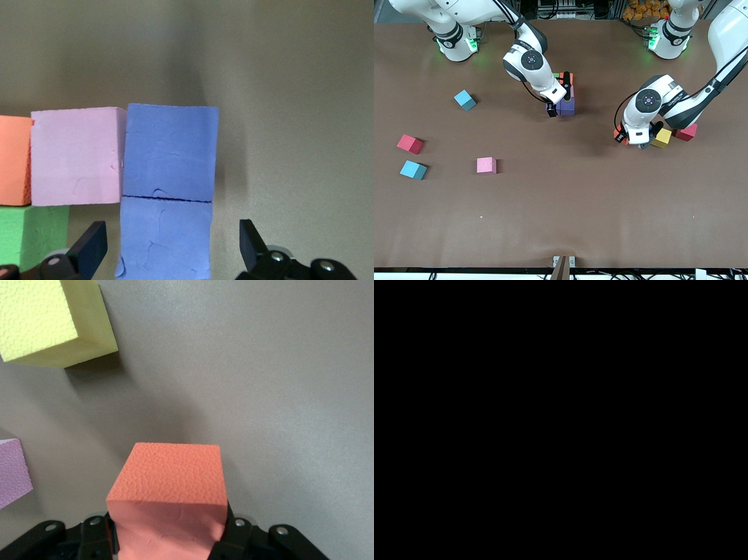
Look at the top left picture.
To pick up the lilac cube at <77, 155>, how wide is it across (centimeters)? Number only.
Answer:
6.2
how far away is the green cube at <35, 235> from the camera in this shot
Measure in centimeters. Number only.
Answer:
16.1
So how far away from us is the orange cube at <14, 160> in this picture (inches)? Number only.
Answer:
5.9
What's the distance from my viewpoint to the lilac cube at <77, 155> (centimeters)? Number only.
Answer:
14.7
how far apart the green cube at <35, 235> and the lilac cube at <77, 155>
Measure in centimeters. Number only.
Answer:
7.0
